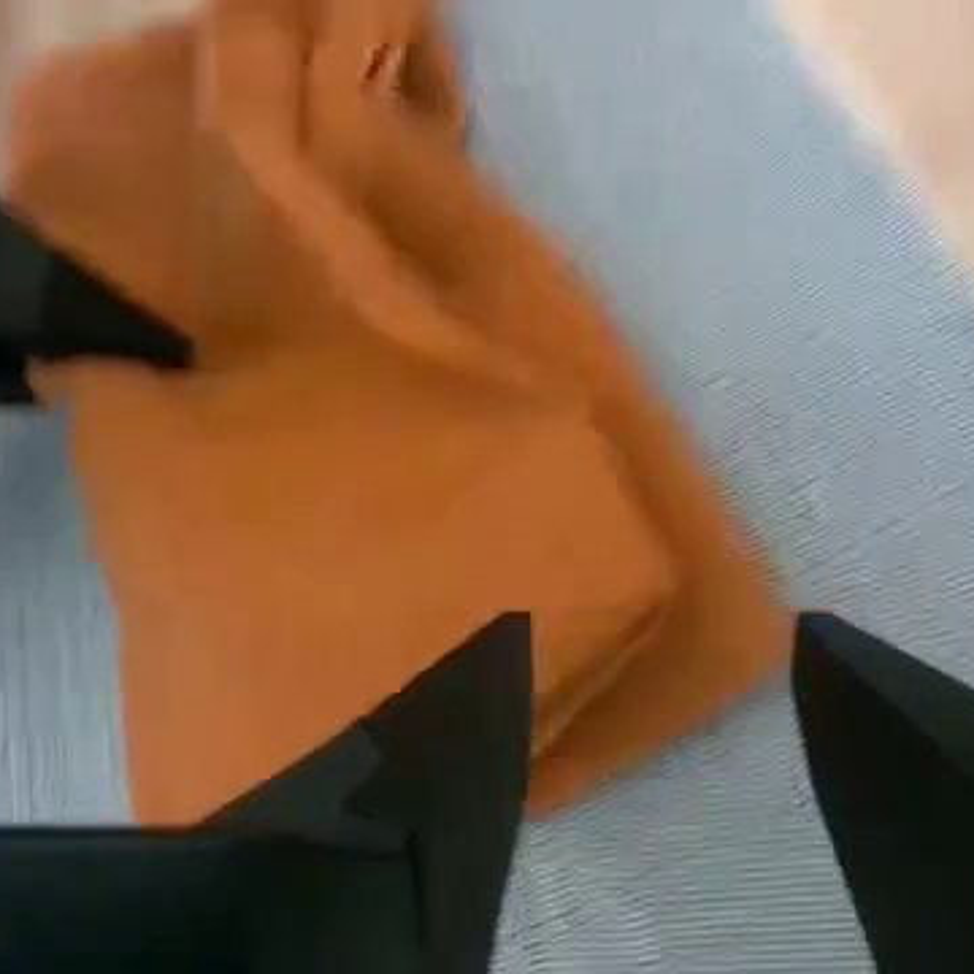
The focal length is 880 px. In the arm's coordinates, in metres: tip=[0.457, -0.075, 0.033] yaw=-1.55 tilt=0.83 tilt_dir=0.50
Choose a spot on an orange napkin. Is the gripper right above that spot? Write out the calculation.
Orange napkin: at (407, 472)
Going straight down, the gripper lands at: (742, 677)
Offset right in the image ≈ -0.060 m
Offset up in the image ≈ 0.041 m
Image right, in the arm's axes = (cos(yaw), sin(yaw)) = (cos(-1.55), sin(-1.55)) = (0.021, -1.000)
Image up, in the arm's axes = (-sin(yaw), cos(yaw)) = (1.000, 0.021)
Move = offset right × image right + offset up × image up = -0.060 × (0.021, -1.000) + 0.041 × (1.000, 0.021) = (0.040, 0.061) m
Goal = tip + move = (0.457, -0.075) + (0.040, 0.061) = (0.497, -0.014) m
Distance to move = √(0.040² + 0.061²) = 0.073 m
Lined up (within 0.02 m)? 0.073 ≥ 0.02, so no
